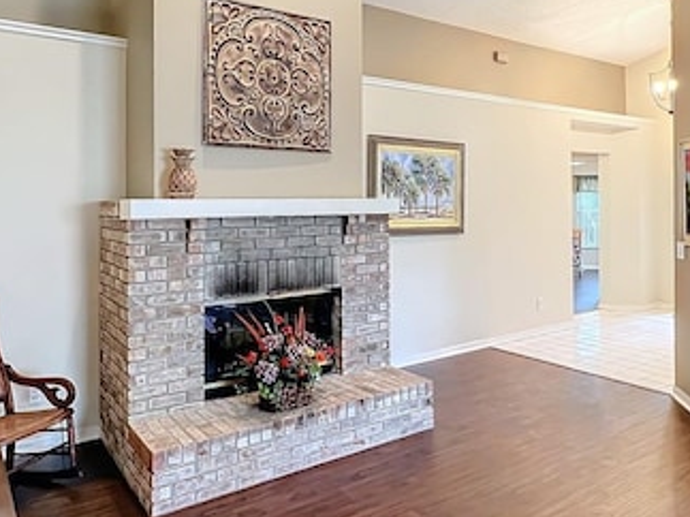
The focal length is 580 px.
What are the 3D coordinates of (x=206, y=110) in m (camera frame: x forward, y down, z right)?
(3.57, -0.94, -0.86)

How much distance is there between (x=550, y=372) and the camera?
5306 millimetres

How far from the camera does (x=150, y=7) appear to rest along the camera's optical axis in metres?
3.41

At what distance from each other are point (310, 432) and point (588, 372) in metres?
2.99

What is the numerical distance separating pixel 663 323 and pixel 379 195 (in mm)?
4329

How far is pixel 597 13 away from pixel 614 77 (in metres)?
2.02

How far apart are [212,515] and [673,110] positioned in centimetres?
423

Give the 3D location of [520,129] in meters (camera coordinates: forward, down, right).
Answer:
(6.28, -1.45, 1.94)

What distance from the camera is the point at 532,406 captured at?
14.7 feet

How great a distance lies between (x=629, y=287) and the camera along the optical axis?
8287 mm

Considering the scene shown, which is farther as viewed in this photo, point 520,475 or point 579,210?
point 579,210

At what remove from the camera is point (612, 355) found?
583cm

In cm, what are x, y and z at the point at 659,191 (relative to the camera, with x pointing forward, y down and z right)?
(805, -98, 442)

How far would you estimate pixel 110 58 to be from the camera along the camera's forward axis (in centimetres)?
386

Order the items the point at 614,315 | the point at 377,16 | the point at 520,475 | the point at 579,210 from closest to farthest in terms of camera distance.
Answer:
1. the point at 520,475
2. the point at 377,16
3. the point at 614,315
4. the point at 579,210

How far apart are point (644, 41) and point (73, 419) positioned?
25.1ft

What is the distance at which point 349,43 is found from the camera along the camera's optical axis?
409 centimetres

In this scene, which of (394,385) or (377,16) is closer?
(394,385)

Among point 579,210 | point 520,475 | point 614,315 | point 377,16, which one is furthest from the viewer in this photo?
point 579,210

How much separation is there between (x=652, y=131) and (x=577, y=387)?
488 cm

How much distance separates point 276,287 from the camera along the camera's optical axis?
402cm

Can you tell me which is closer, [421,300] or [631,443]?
[631,443]

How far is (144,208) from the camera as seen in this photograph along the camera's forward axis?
3275 millimetres
